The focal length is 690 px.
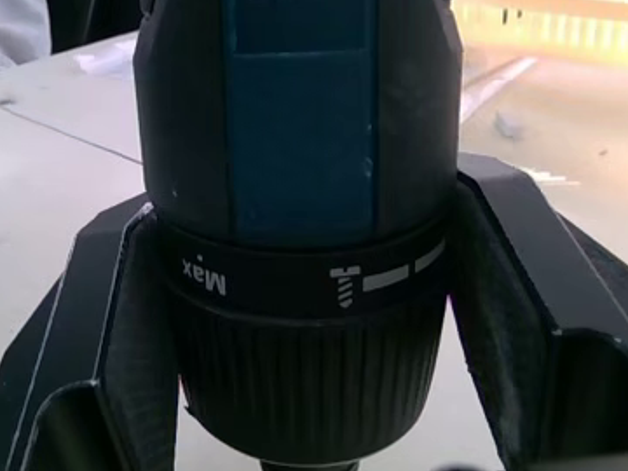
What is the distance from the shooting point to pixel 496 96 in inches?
21.22

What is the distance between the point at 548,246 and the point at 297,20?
3.3cm

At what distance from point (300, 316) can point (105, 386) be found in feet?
0.077

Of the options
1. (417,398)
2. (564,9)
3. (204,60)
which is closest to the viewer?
(204,60)

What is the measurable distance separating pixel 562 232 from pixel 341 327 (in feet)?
0.082

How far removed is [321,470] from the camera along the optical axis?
0.095 metres

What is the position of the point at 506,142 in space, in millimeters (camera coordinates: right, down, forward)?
(131, -65, 478)

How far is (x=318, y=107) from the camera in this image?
67 millimetres

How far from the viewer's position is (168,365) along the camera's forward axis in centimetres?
8.4

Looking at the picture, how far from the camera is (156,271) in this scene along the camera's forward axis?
0.270 feet

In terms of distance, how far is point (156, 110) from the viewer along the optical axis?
0.071 m

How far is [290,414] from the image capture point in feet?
0.279

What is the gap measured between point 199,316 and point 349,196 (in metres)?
0.023

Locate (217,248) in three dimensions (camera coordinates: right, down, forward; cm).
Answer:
(-1.0, 0.1, 7.4)

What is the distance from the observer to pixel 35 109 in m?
0.546

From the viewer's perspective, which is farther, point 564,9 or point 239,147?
point 564,9

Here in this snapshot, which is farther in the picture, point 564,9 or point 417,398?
point 564,9

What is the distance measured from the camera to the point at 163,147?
7.3 centimetres

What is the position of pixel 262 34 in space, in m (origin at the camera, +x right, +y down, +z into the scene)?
(-0.005, -0.019, 0.064)

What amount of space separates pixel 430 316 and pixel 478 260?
14 millimetres

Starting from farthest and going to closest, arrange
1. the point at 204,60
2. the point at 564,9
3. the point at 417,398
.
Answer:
1. the point at 564,9
2. the point at 417,398
3. the point at 204,60
